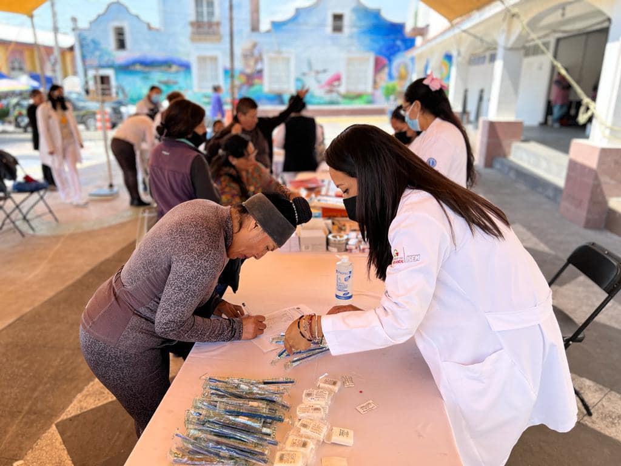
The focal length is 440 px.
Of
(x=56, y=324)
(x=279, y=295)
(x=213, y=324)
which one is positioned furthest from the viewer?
(x=56, y=324)

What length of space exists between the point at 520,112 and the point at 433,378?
14.6m

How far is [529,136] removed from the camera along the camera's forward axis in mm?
9930

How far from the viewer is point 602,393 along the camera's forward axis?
2338mm

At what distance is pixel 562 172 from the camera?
20.9 ft

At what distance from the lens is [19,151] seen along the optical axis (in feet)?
36.4

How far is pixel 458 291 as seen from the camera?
121cm

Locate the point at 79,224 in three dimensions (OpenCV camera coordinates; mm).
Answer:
(-2767, -98, 5301)

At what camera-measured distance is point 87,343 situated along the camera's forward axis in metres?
1.45

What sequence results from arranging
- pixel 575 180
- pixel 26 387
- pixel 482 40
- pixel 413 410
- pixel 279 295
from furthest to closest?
pixel 482 40, pixel 575 180, pixel 26 387, pixel 279 295, pixel 413 410

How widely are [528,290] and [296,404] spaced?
72cm

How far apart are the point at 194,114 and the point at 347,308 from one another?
66.3 inches

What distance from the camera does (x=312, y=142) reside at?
4668 millimetres

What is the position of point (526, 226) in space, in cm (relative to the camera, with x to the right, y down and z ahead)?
(245, -7, 502)

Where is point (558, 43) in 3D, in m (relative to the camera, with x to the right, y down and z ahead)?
(6.96, -5.31, 12.40)

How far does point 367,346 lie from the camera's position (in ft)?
4.13

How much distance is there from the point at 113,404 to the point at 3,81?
941 centimetres

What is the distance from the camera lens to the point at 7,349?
2.77 metres

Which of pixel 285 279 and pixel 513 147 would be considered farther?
pixel 513 147

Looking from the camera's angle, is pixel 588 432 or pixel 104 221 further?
pixel 104 221

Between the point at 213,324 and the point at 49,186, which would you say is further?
the point at 49,186

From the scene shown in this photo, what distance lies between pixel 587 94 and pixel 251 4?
1510cm

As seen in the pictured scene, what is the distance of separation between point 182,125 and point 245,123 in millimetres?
1364
